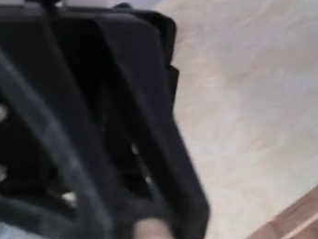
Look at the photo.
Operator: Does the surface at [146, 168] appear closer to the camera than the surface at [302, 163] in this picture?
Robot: Yes
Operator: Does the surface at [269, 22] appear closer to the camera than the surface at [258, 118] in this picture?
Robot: No
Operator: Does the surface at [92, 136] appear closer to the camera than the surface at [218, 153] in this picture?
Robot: Yes
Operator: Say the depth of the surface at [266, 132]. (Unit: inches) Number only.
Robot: 17.0
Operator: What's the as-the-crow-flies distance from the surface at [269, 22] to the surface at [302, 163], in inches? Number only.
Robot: 8.3
